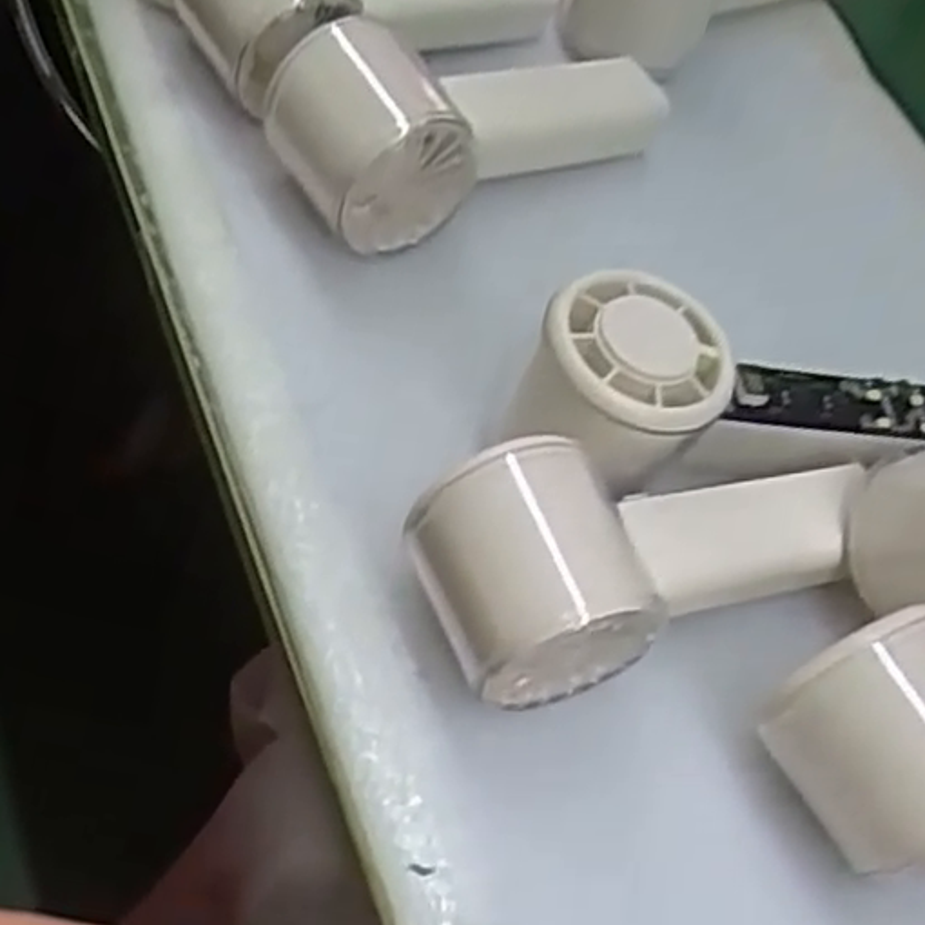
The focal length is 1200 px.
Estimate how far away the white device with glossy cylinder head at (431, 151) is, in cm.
43.7
